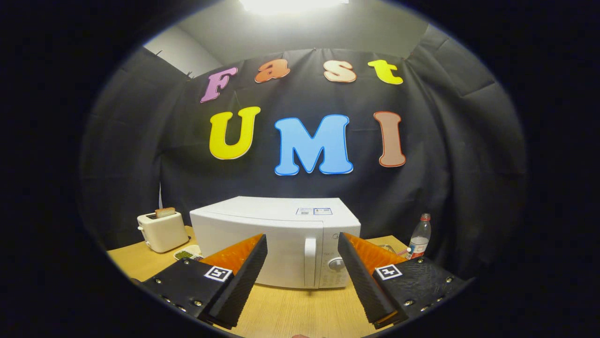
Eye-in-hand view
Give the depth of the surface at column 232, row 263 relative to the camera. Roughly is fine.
8 cm.

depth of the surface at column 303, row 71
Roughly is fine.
69 cm.

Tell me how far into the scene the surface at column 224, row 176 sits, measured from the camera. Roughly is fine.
70 cm.

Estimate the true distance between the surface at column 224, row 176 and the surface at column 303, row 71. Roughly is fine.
79 cm.

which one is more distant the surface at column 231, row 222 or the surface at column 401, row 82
The surface at column 401, row 82.

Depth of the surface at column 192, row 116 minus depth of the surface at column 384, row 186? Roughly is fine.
13 cm.

